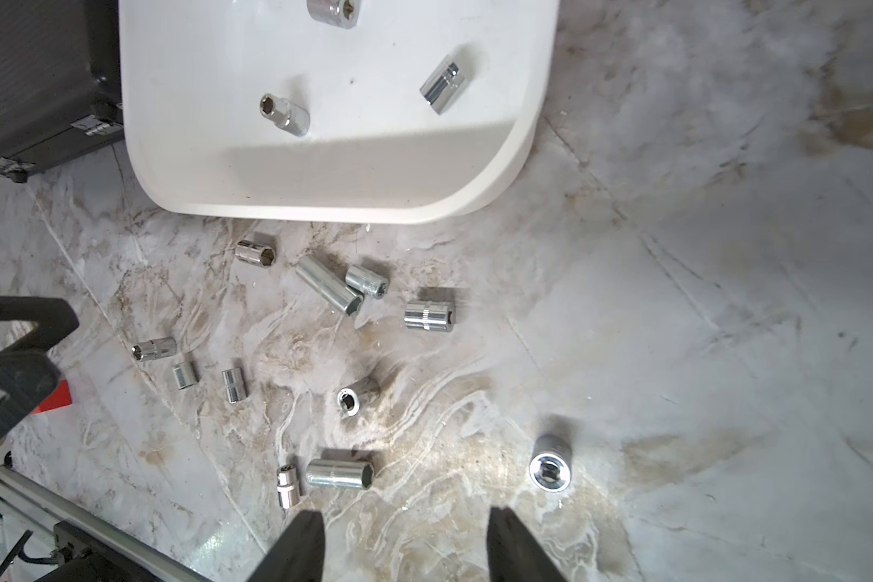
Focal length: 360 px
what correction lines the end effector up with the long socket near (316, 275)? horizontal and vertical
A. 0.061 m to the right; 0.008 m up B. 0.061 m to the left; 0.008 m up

B

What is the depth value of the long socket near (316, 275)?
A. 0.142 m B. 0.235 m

B

